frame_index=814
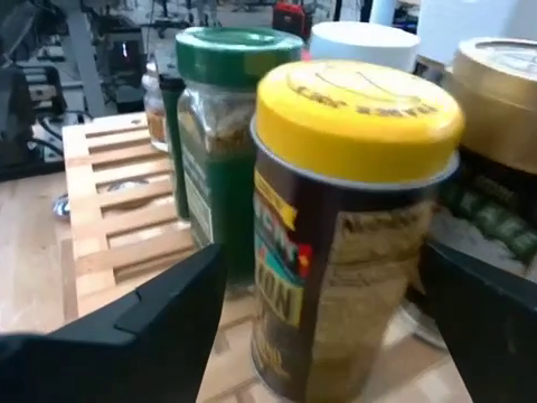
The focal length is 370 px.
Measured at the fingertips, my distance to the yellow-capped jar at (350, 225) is 0.03 m.
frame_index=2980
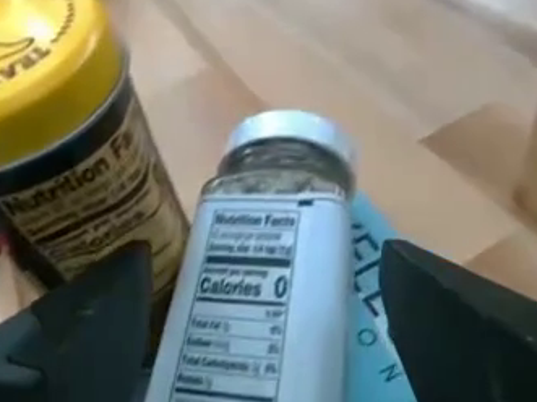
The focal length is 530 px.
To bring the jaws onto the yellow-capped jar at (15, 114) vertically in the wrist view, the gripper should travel 0.03 m up.
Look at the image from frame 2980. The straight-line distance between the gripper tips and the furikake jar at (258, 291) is 0.02 m.
